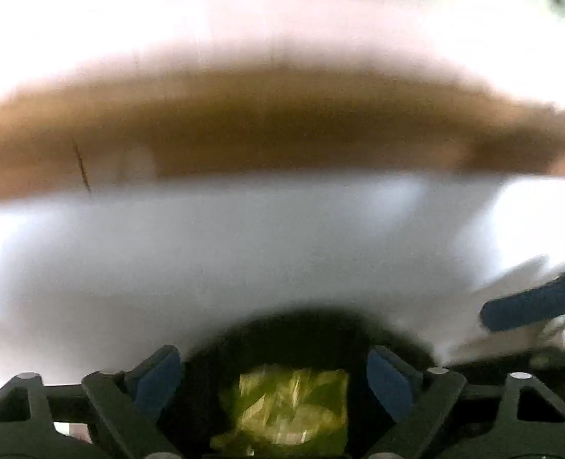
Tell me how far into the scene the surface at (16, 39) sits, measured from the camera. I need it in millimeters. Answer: 101
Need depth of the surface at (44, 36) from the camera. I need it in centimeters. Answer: 10.3
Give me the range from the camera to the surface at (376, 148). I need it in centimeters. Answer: 17.5
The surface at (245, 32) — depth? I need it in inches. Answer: 4.7
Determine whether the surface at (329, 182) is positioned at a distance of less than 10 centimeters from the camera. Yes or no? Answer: no
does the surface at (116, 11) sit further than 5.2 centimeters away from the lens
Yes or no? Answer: yes
